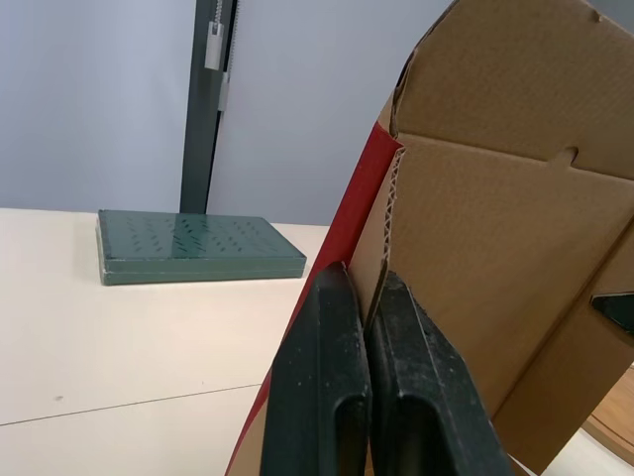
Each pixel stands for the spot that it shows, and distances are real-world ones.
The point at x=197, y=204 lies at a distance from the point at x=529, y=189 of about 746 millimetres.
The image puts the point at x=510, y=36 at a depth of 84 millimetres.
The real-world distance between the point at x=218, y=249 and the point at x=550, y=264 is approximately 379 millimetres.
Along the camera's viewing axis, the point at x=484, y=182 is 124 millimetres out.
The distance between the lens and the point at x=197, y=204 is 812 millimetres.
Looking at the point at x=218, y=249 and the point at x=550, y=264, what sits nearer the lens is the point at x=550, y=264.
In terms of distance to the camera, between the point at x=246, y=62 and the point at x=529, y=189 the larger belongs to the point at x=246, y=62.
